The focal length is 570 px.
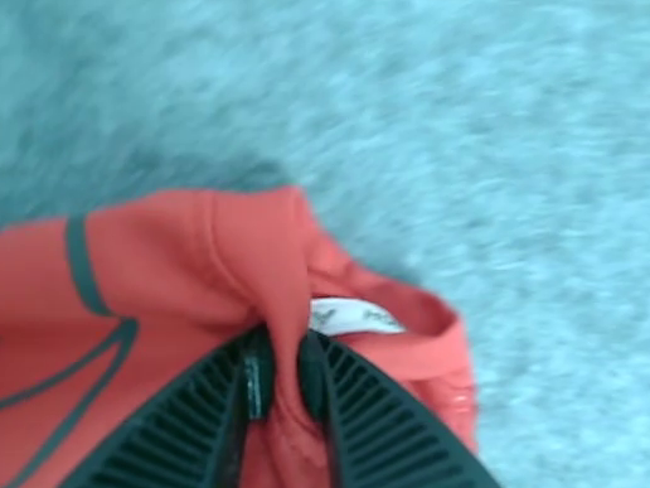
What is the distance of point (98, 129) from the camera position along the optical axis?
14.4 cm

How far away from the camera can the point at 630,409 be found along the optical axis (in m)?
0.142

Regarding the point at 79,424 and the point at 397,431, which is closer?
the point at 397,431

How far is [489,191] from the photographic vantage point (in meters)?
0.141

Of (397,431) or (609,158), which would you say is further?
(609,158)

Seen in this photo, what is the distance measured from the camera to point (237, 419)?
0.347 ft

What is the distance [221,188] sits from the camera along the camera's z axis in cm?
14.3

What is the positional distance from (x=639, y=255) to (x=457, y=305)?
0.153ft

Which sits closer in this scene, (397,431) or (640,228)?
(397,431)

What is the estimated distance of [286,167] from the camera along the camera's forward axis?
0.142 metres

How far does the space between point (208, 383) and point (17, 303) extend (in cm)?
5.5

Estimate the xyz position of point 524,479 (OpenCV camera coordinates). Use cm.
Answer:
(5.0, 5.9, 14.3)

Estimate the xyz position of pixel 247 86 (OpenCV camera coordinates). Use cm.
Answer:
(-1.9, -3.9, 14.2)

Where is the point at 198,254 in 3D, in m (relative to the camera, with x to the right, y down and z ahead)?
(-0.028, 0.002, 0.126)

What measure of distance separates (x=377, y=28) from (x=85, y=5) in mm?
73

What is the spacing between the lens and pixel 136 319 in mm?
133

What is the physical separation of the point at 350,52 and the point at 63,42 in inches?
2.80

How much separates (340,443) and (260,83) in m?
0.089

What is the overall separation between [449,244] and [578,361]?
0.143 ft

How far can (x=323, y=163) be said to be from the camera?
0.142 m

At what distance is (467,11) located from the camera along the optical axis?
140 mm
